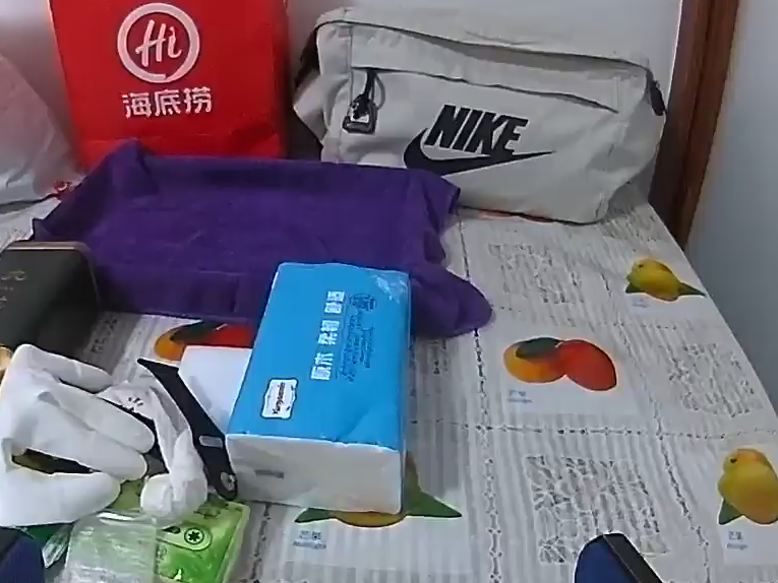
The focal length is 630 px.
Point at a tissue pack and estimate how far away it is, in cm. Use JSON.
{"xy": [317, 424], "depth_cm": 30.7}
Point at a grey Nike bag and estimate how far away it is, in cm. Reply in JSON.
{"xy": [538, 125], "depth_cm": 53.5}
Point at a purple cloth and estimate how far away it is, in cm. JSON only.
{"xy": [187, 235], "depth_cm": 55.8}
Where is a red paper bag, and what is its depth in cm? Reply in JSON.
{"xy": [171, 19], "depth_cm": 53.8}
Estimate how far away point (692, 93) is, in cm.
62.2
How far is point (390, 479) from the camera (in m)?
0.313
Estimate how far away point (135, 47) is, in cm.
55.8
